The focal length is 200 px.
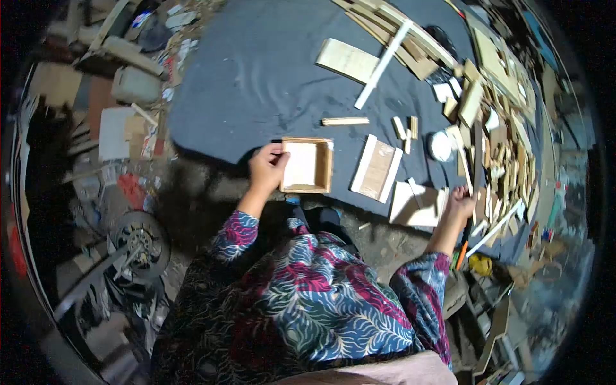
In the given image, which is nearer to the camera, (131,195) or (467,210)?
(467,210)

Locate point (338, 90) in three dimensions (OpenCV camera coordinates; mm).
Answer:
(100, -276, 463)

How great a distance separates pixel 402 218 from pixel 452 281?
1399 millimetres

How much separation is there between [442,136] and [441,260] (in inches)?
14.29

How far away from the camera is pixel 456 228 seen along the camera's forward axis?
0.333 metres

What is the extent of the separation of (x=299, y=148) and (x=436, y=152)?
0.396 m

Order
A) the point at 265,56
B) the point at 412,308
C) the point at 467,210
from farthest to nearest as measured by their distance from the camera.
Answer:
the point at 265,56, the point at 467,210, the point at 412,308

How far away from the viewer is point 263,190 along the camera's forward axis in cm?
37.6

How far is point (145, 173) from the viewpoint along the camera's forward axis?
4.204ft

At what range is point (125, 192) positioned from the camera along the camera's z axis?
1.265m

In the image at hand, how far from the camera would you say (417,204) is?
50.4cm

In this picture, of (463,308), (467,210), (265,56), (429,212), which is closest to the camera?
(467,210)

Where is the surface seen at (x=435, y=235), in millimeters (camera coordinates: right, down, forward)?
(298, 90, 354)

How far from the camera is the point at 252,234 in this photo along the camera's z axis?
361mm

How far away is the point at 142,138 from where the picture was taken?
117.6 centimetres

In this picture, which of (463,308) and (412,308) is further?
(463,308)

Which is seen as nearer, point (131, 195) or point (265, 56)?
point (265, 56)

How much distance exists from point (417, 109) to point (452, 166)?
21.5cm

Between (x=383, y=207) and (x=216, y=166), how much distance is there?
1141mm

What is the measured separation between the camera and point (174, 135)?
0.495 meters

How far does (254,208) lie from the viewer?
1.198 feet

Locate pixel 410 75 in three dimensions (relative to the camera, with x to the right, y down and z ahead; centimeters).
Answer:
(32.6, -35.3, 44.1)

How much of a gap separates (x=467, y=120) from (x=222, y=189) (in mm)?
1389
